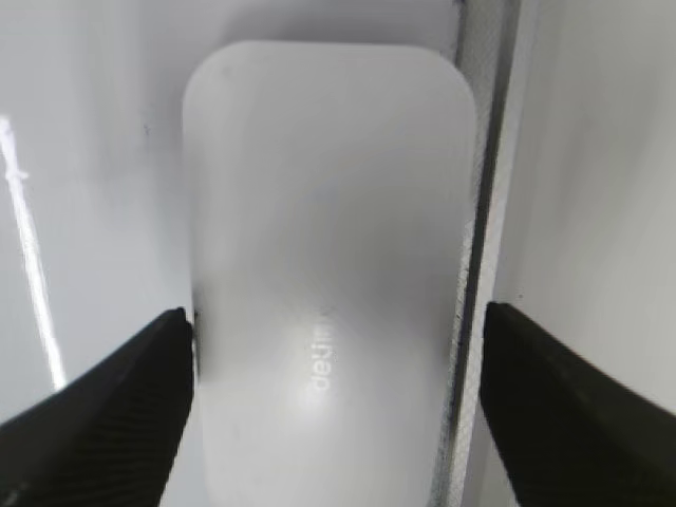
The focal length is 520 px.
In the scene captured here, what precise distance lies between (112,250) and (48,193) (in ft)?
0.08

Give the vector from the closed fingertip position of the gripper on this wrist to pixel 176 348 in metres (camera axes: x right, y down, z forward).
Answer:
(-0.032, -0.002, -0.015)

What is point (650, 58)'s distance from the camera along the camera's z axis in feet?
0.44

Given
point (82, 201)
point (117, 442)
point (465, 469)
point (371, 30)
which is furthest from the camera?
point (465, 469)

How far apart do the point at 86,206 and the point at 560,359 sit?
13.3cm

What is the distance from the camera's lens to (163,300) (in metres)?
0.16

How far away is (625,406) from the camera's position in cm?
7.9

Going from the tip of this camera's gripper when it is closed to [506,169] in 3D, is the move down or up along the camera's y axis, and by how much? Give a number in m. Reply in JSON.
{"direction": "up", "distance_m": 0.044}

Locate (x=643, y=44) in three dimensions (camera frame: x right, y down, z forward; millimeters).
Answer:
(78, -49, 134)

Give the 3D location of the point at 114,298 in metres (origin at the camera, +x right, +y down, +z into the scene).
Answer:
(-0.072, 0.020, 0.165)

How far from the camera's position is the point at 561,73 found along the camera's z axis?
13.7 cm

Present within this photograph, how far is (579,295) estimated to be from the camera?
16.2 centimetres

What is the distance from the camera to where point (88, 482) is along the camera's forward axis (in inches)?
2.81

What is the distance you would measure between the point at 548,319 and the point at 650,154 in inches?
2.23

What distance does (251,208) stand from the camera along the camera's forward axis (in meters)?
0.11

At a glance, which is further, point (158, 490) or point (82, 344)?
point (82, 344)

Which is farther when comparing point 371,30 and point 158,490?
point 371,30

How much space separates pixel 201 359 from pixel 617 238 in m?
0.12

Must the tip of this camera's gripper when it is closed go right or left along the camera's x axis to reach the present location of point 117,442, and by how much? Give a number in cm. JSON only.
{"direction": "left", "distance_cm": 3.3}

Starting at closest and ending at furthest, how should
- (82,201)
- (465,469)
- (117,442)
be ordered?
(117,442) → (82,201) → (465,469)

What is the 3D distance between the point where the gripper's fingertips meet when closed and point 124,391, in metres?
0.05

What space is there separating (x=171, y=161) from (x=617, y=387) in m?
0.12

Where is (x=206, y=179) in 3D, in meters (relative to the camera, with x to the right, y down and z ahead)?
(-0.029, -0.012, 0.112)

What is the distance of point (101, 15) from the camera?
0.440ft

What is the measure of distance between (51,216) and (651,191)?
6.88 inches

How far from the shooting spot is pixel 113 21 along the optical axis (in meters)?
0.14

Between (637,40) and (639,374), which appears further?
(639,374)
